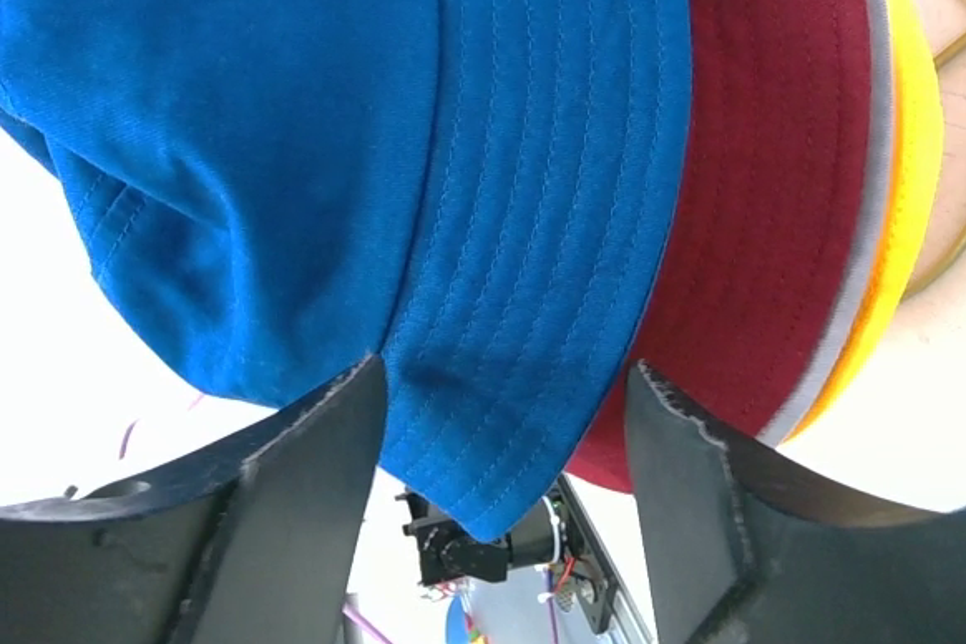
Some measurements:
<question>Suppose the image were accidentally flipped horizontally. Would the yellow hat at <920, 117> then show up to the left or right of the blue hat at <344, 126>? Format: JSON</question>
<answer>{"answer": "left"}</answer>
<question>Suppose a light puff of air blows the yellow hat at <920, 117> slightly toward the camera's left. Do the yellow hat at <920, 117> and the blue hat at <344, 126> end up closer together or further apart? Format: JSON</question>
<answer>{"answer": "closer together"}</answer>
